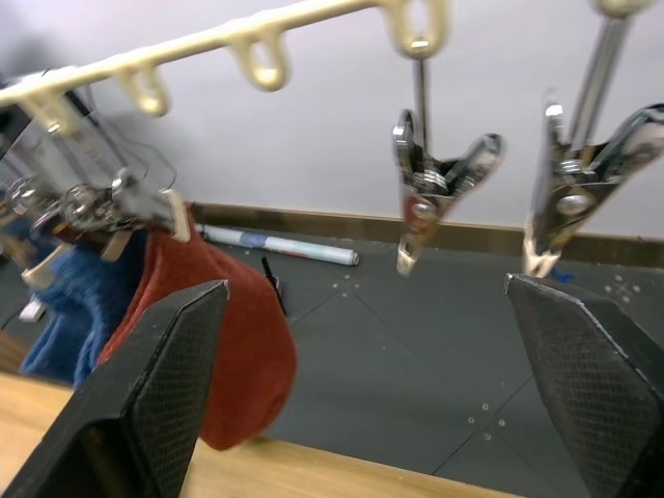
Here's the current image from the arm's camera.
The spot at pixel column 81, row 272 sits 172 millimetres from the camera.
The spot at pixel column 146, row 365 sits 64 millimetres from the camera.
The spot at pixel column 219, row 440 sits 259 millimetres from the camera.
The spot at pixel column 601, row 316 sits 73 millimetres from the camera.
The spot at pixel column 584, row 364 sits 74 millimetres from the camera.
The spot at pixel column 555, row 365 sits 84 millimetres from the camera.
